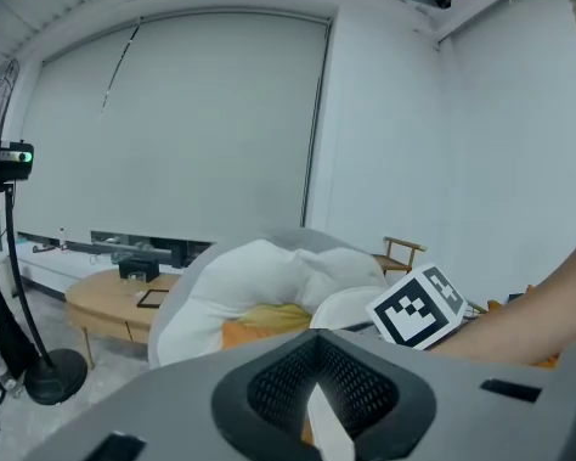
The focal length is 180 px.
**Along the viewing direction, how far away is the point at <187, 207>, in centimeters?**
~123.7 cm

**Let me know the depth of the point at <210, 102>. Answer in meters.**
~1.150 m

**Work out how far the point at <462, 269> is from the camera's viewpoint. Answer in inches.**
~37.7 in

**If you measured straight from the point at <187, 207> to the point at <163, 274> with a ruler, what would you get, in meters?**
~0.478 m

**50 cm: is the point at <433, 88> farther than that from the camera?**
Yep

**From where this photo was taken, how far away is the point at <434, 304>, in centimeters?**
~13.0 cm

